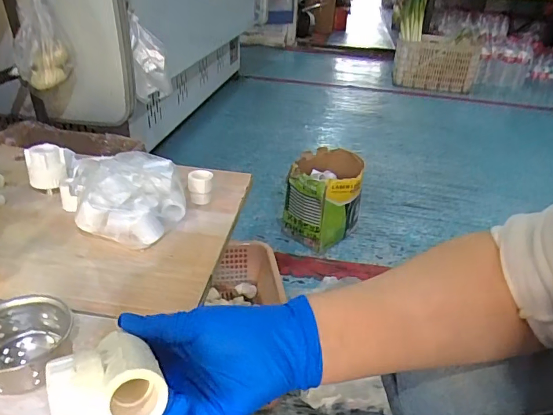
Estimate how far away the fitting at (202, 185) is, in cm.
58.3
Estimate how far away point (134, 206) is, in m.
0.49
